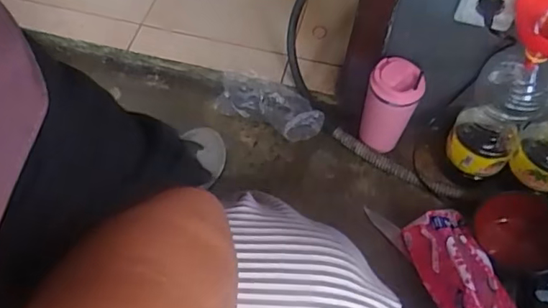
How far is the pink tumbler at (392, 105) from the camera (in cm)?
90.7
